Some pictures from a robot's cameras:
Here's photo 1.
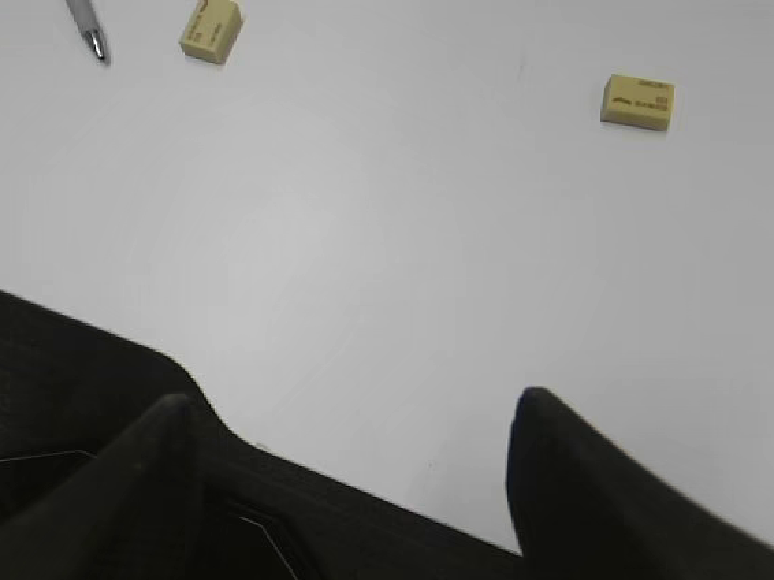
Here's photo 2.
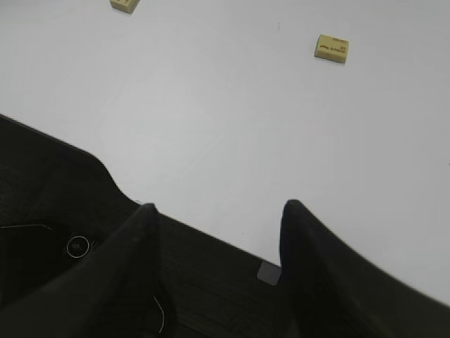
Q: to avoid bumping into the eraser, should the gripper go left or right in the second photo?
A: left
